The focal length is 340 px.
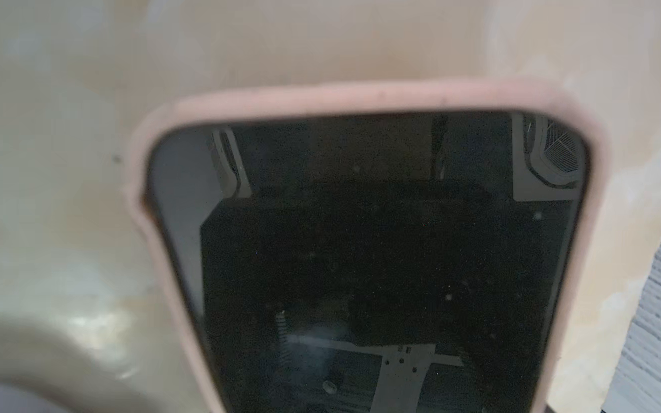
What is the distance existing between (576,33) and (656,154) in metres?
0.059

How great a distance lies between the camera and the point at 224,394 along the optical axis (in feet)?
0.255

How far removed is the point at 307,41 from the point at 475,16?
33 millimetres

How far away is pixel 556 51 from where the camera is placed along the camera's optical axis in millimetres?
69

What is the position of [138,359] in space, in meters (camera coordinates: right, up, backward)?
(-0.041, -0.031, -0.081)

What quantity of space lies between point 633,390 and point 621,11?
0.832 ft

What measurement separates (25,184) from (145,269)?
0.85 inches

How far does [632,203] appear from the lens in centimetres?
10.1

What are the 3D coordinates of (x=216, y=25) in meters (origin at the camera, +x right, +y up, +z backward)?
(-0.017, 0.026, -0.055)

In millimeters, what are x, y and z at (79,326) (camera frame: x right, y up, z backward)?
(-48, -22, -74)

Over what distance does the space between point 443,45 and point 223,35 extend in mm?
39

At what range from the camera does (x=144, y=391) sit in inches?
3.34

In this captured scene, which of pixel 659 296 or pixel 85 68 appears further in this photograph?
pixel 659 296

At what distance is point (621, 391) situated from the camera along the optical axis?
207mm

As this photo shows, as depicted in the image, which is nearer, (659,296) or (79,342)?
(79,342)

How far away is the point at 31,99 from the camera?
0.056 metres

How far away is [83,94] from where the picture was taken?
57 millimetres

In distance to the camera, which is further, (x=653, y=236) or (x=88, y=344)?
(x=653, y=236)

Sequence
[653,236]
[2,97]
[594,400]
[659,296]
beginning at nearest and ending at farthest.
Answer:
[2,97] < [653,236] < [659,296] < [594,400]

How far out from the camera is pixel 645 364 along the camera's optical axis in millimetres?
186

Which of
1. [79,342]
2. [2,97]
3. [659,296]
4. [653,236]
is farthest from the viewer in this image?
[659,296]

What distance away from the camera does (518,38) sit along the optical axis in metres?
0.066
